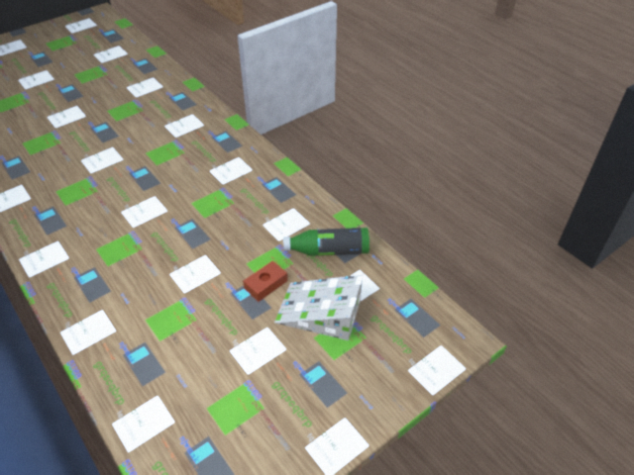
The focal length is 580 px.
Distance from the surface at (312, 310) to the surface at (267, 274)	5.2 inches
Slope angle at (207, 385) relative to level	0°
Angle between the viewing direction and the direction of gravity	43°
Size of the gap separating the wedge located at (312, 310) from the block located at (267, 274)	0.3 inches
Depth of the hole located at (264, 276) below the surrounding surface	0.4 inches
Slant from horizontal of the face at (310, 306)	27°
